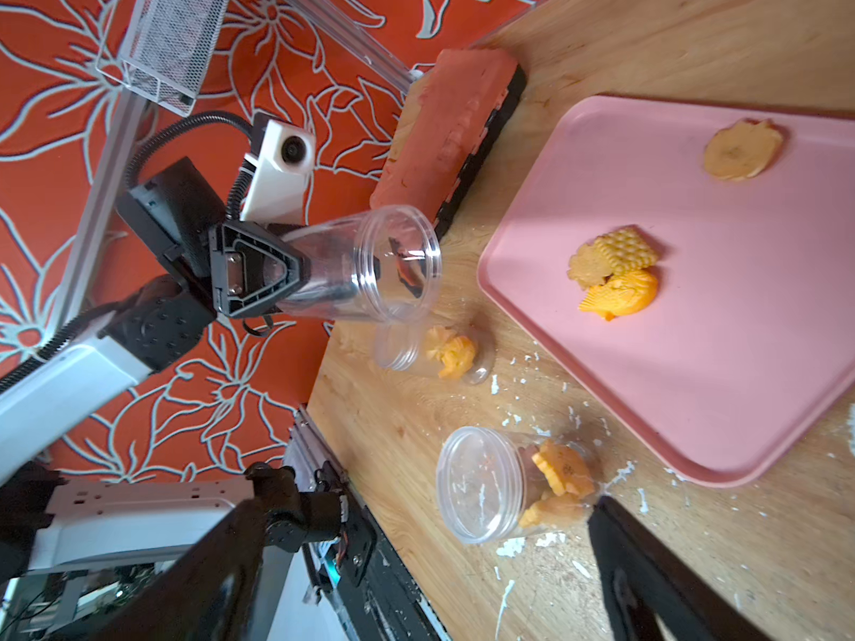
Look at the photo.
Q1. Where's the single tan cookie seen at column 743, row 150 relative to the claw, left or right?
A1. Right

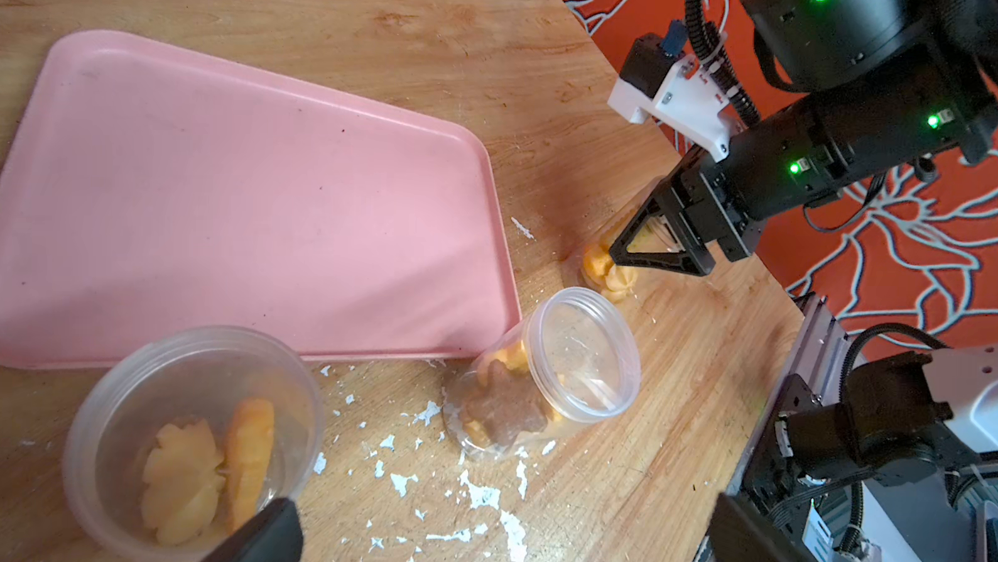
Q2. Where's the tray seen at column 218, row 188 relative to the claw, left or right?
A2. Left

